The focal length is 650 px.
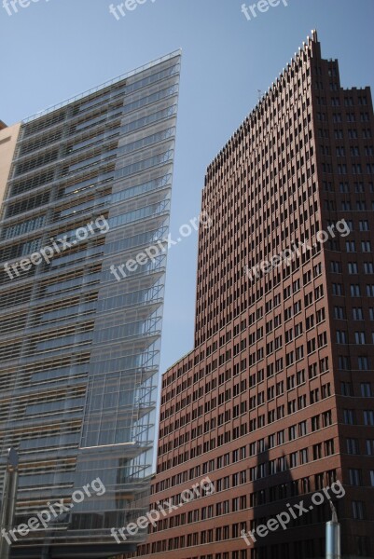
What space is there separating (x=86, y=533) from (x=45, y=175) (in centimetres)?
4341

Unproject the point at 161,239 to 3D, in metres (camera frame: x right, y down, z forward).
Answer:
(-2.54, -4.00, 65.94)

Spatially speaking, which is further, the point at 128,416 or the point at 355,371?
the point at 355,371

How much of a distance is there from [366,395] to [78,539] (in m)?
38.2

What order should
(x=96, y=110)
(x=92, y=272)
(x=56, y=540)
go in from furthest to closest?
(x=96, y=110), (x=92, y=272), (x=56, y=540)

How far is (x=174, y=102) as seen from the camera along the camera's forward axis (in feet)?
244

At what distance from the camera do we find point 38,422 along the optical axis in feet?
201

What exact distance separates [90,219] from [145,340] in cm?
1756

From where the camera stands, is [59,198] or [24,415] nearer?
[24,415]

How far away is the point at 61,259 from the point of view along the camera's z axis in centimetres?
7088

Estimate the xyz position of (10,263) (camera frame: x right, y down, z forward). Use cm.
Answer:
(-2028, -188, 7519)

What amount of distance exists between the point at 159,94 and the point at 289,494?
50254mm

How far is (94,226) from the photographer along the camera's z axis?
70.8m

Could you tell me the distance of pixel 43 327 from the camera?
219ft

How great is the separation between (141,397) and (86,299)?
514 inches

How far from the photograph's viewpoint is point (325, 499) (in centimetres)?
7200

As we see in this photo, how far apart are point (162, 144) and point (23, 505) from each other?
39355 mm

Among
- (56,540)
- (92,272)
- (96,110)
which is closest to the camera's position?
(56,540)

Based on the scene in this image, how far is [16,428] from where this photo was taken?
62.2 metres

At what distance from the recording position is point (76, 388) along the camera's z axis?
61281 millimetres

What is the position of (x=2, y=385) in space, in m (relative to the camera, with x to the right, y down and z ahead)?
(-18.79, 10.77, 66.50)

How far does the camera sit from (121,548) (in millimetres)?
54625
